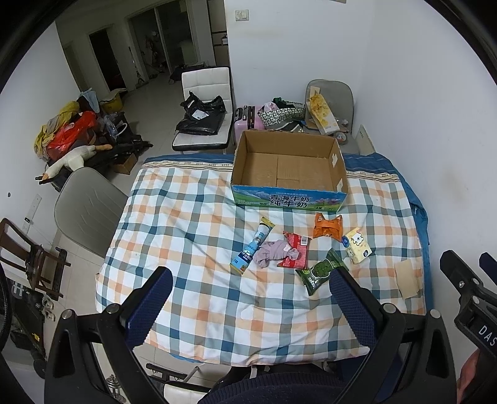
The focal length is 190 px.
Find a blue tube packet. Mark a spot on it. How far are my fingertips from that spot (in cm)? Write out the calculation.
Where the fingertips would meet: pixel (248, 260), depth ≈ 13.1 cm
Blue tube packet: pixel (253, 245), depth ≈ 53.2 cm
Forward = object depth − fingertip depth = 53.2 − 13.1 = 40.1 cm
Right of the fingertips ≈ 1.3 cm
Down from the fingertips ≈ 6.3 cm
Distance = √(forward² + right² + down²) = √(40.1² + 1.3² + 6.3²) = 40.6 cm
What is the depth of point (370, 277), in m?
0.471
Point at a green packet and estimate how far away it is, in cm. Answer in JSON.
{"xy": [320, 272], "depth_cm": 46.4}
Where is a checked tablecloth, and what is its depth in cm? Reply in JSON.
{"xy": [193, 230], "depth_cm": 57.0}
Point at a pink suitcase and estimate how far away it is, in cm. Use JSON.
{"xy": [245, 117], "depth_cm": 127.3}
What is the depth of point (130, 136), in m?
1.874
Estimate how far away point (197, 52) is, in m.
3.002
